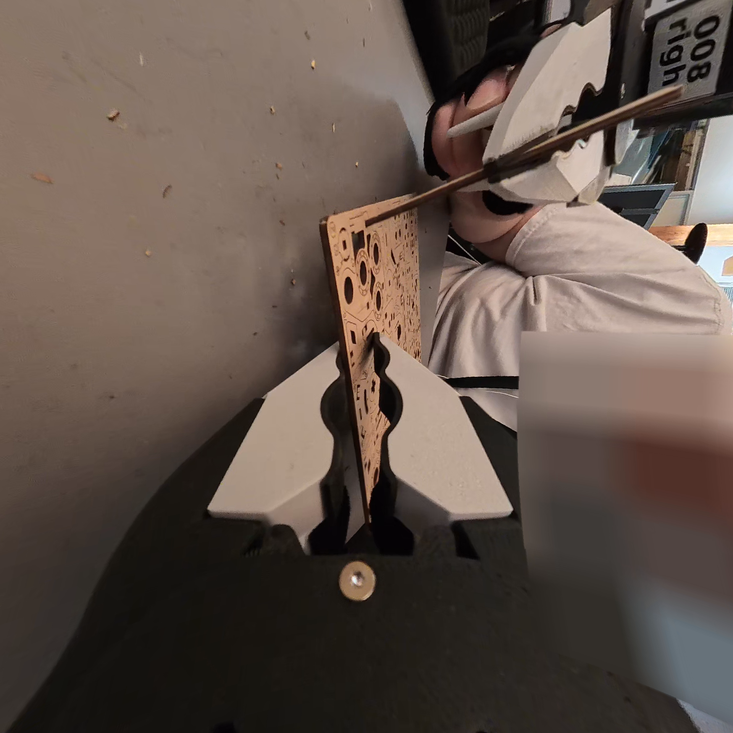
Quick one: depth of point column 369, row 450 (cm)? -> Somewhere near 15.4 cm.
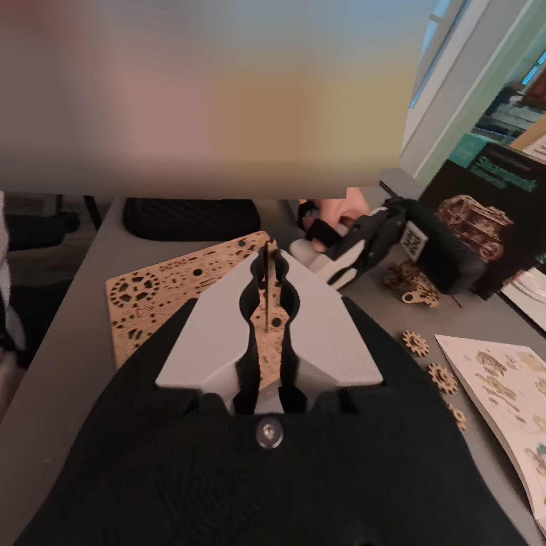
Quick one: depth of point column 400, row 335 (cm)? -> Somewhere near 26.8 cm.
